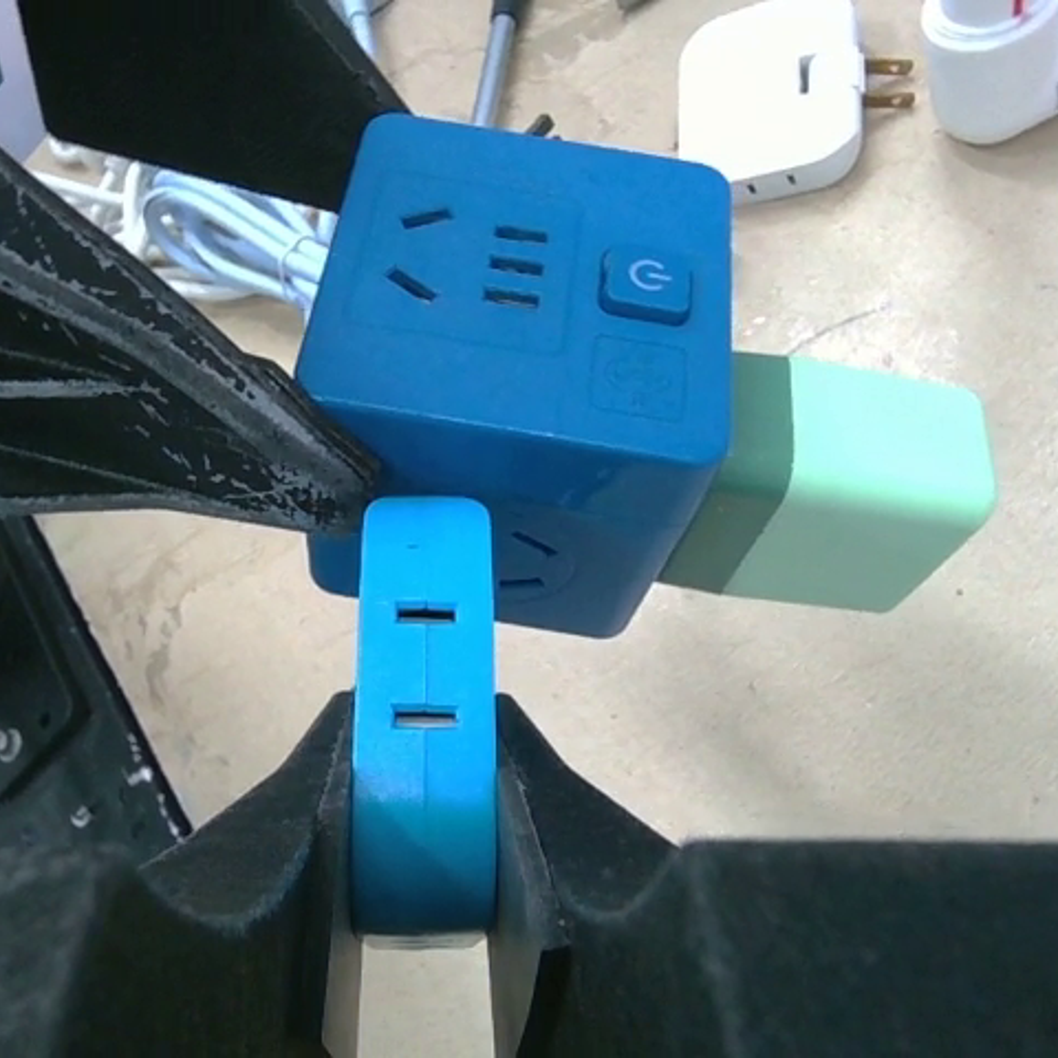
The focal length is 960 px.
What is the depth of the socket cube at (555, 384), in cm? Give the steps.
Real size ≈ 5.8 cm
Endpoints: (305, 343), (731, 414)
Size in pixels = √((731 - 305)² + (414 - 343)²) = 432 px
Depth = focal length × real size / size in pixels = 960 × 5.8 / 432 = 12.9 cm
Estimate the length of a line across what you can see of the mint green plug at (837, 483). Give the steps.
Real size ≈ 4.0 cm
Endpoints: (815, 605), (859, 369)
Size in pixels = √((859 - 815)² + (605 - 369)²) = 240 px
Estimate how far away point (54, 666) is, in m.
0.395
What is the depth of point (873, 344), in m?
0.284
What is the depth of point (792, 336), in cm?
29.7
